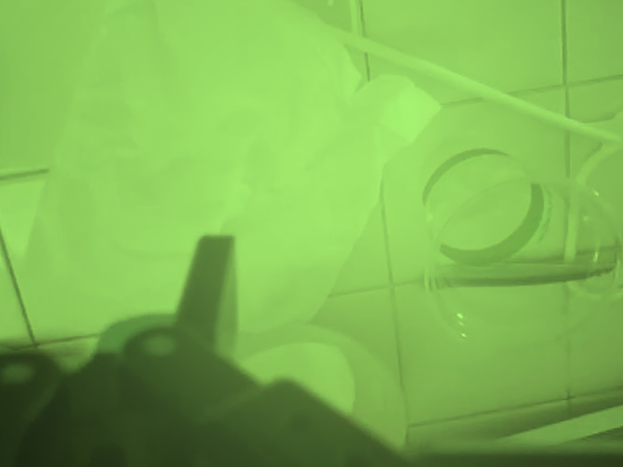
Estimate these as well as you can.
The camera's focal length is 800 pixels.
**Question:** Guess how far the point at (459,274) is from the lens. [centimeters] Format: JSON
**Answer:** {"estimate_cm": 50.5}

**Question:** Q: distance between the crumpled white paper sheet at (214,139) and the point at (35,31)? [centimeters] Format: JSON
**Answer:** {"estimate_cm": 11.0}

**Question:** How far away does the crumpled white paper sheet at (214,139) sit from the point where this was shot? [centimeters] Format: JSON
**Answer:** {"estimate_cm": 44.3}

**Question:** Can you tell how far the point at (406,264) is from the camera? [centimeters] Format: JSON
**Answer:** {"estimate_cm": 50.0}

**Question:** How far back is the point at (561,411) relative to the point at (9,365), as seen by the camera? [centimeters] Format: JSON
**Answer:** {"estimate_cm": 45.9}

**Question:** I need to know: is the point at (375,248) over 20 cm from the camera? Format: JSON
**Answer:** {"estimate": true}

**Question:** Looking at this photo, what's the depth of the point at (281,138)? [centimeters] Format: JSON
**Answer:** {"estimate_cm": 45.1}

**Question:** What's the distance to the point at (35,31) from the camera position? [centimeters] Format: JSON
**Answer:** {"estimate_cm": 41.4}

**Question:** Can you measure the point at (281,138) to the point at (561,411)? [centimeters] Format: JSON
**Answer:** {"estimate_cm": 28.2}

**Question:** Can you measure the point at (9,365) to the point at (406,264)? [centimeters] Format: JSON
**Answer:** {"estimate_cm": 40.4}

